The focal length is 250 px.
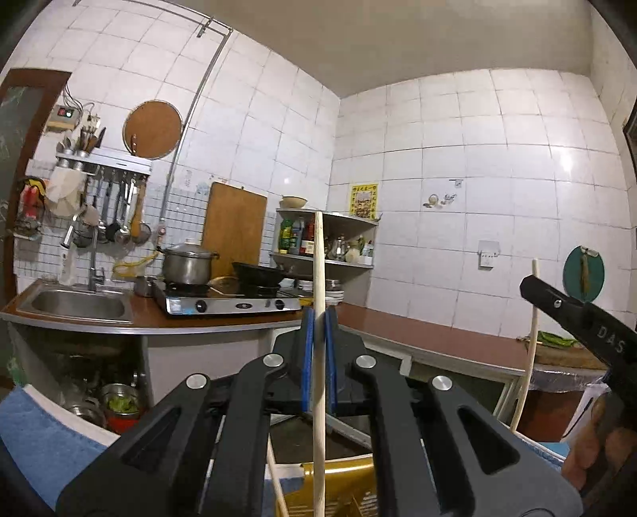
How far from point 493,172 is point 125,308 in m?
2.131

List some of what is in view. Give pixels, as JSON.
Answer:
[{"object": "blue-covered desk", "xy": [43, 442]}, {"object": "yellow rack", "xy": [342, 489]}]

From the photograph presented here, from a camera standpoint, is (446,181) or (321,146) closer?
(446,181)

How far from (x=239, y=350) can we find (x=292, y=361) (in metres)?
1.099

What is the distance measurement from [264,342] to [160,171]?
1082mm

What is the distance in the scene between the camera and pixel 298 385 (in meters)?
0.071

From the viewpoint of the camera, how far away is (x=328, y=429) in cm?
119.0

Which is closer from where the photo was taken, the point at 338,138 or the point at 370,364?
the point at 370,364

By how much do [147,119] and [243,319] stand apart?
3.996 ft

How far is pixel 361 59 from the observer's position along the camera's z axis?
1.556m

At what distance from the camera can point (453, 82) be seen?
4.627 feet

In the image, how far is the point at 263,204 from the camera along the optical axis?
1.662 metres

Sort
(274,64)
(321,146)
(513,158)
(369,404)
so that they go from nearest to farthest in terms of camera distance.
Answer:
(369,404), (513,158), (274,64), (321,146)

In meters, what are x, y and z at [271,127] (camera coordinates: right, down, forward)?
(-0.348, -0.950, 1.653)

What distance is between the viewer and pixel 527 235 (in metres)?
1.077

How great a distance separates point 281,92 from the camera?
1669 millimetres

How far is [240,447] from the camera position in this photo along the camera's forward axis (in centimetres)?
4.3

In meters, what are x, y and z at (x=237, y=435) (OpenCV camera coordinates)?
(-0.020, 0.046, 0.047)
